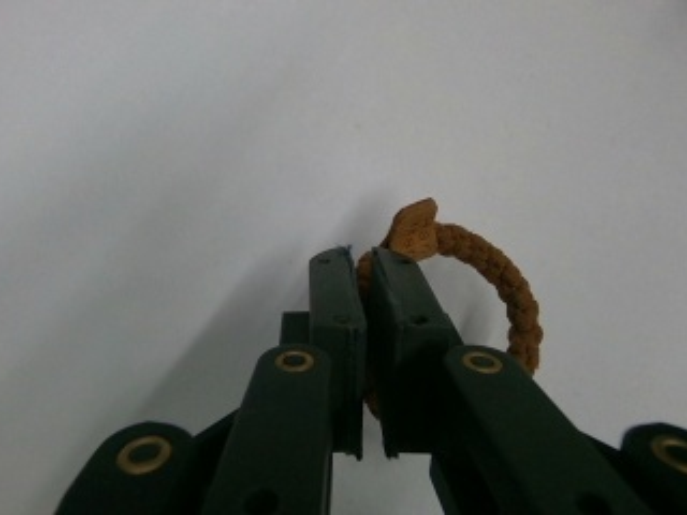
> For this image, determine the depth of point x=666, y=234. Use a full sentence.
From where the picture was taken, point x=666, y=234 is about 16.9 centimeters away.
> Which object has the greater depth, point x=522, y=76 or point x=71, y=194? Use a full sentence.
In terms of distance to the camera, between point x=522, y=76 and point x=71, y=194 the larger belongs to point x=522, y=76.
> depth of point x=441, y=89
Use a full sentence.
The camera's distance to point x=441, y=89 comes out to 16.9 centimeters.
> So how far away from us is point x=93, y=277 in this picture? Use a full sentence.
Relative to the camera, point x=93, y=277 sits at a depth of 12.4 centimeters.
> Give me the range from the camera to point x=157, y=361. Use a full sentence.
The camera is separated from point x=157, y=361 by 12.1 centimeters.
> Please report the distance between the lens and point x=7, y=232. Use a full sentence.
Point x=7, y=232 appears at a camera distance of 12.3 centimeters.
